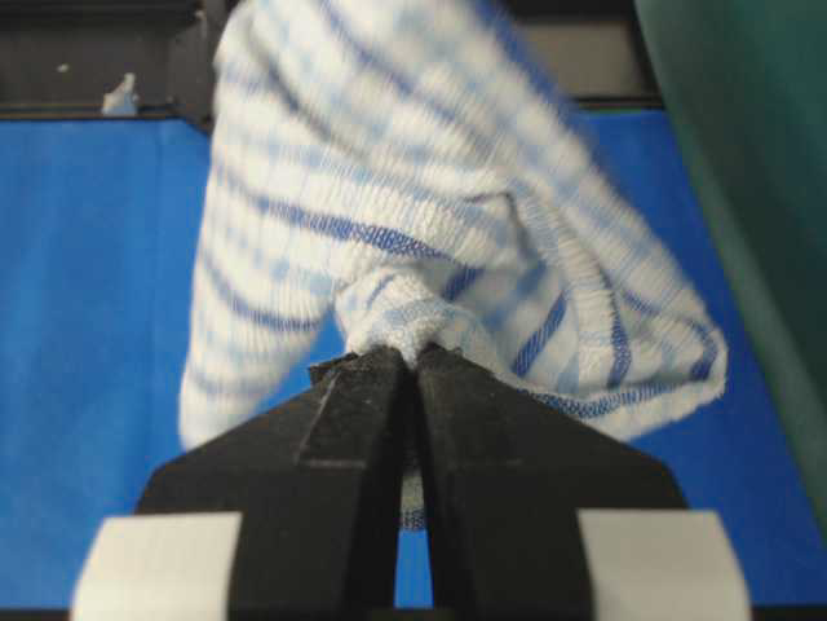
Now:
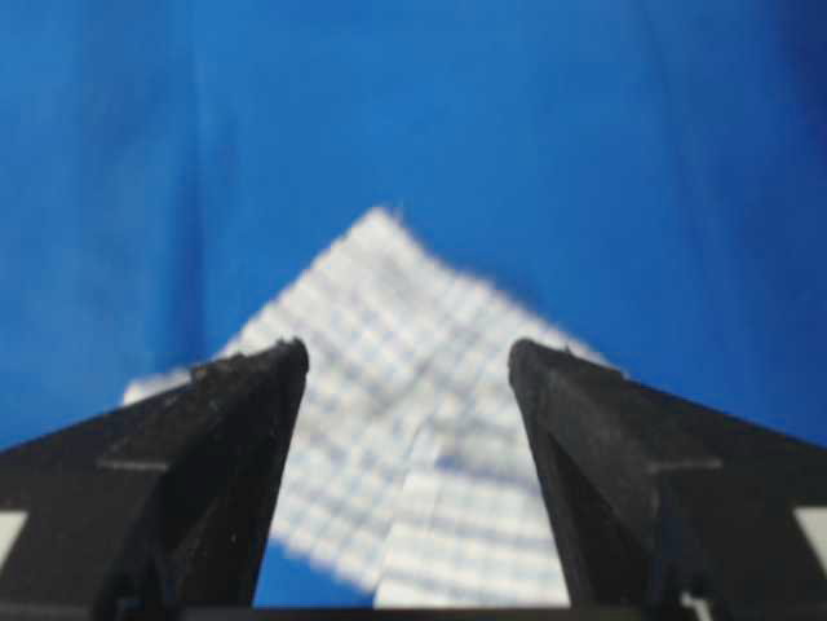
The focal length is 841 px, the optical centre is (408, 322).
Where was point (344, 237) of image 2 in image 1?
hidden
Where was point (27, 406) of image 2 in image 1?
out of view
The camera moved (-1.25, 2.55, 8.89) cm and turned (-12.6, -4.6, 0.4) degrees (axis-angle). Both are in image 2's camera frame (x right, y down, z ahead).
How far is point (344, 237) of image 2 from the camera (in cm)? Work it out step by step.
Match in image 1: hidden, so can't triangulate
Depth ≈ 45.1 cm
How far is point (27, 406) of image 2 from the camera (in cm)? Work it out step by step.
Match in image 1: out of view, so can't triangulate
Depth ≈ 41.6 cm
